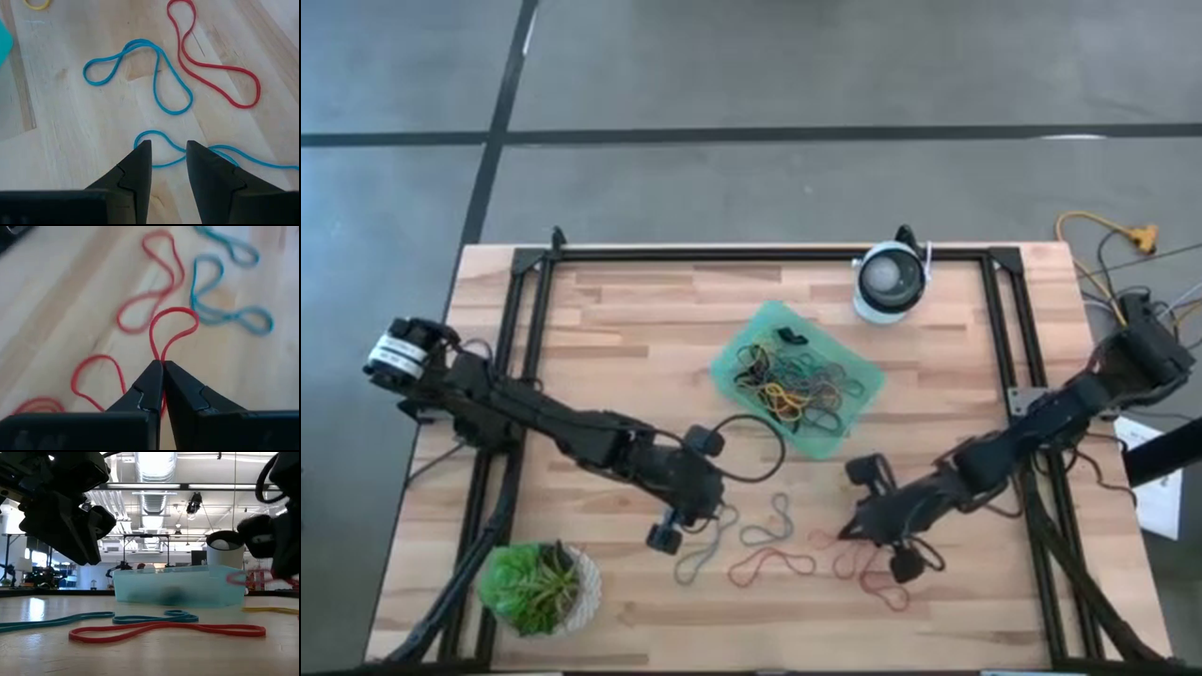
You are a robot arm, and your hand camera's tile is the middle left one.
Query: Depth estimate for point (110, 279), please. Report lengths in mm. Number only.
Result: 192
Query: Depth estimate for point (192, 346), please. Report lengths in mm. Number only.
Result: 164
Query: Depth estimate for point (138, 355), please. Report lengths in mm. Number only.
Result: 157
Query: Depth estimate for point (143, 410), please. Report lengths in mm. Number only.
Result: 58
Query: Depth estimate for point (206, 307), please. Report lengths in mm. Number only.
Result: 184
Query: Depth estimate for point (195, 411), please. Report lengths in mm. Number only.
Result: 62
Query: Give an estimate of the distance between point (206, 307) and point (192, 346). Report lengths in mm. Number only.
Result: 43
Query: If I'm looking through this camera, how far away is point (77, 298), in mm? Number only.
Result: 179
